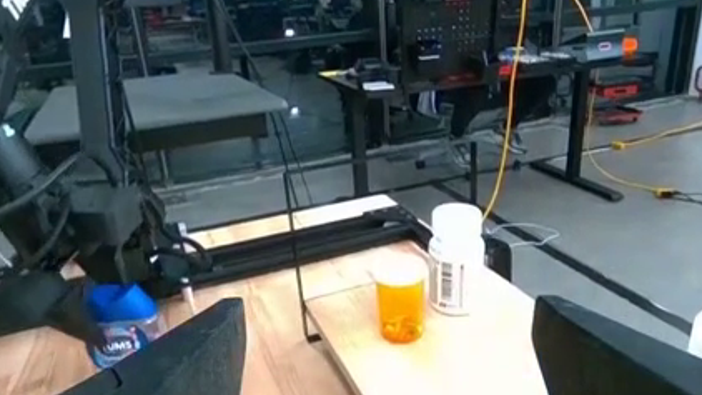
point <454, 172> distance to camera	3.50 metres
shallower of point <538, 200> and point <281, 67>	Point <538, 200>
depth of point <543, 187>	3.19 metres
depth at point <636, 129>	4.07 metres
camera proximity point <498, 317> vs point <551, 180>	Point <498, 317>
